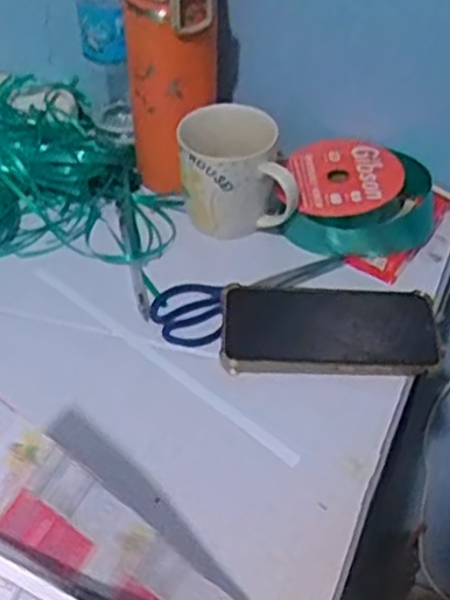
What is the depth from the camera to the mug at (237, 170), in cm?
66.8
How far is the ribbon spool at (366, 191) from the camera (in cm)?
67.7
